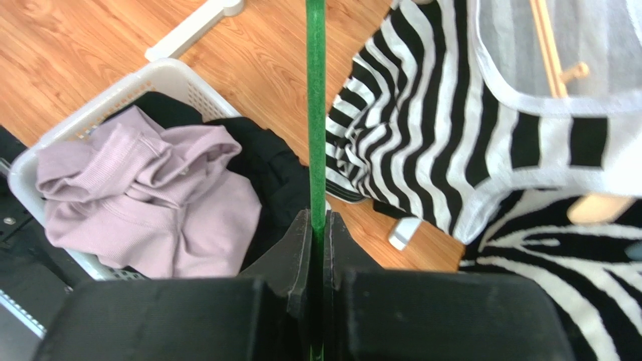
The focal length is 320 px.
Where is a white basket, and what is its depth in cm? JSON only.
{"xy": [166, 76], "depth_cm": 45.9}
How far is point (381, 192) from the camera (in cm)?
38.4
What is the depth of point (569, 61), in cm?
20.9
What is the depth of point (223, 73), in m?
0.57
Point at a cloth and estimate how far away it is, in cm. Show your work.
Position in the image: (150, 207)
Edge pixels: (38, 167), (257, 219)
Span in pixels = sqrt((257 - 38)**2 + (219 - 167)**2) = 225 px
Real span ~ 26.0 cm
Depth = focal length * real span / span in pixels = 320 * 26.0 / 225 = 37.0 cm
